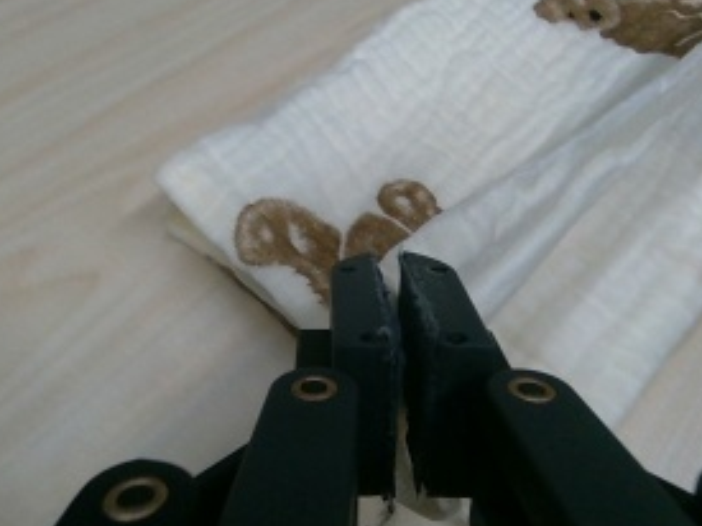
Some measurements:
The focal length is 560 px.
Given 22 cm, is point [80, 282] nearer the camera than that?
yes
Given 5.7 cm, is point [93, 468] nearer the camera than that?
no
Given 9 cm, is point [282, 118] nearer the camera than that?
no
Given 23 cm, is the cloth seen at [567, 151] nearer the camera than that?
yes
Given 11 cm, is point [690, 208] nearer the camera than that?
no
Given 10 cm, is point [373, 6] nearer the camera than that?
no
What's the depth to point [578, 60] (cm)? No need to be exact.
22
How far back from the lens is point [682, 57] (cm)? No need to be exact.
21
